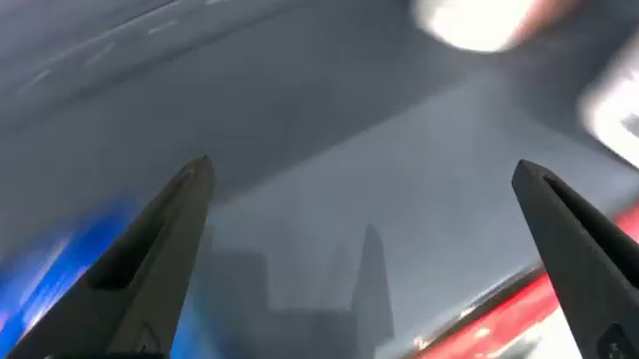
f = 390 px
farther from lens, the spot at [351, 115] or the spot at [245, 328] = the spot at [351, 115]
farthest of the spot at [580, 254] and the spot at [624, 101] = the spot at [624, 101]
the spot at [625, 147] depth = 257 millimetres
camera-to-spot at [515, 322] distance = 228 millimetres
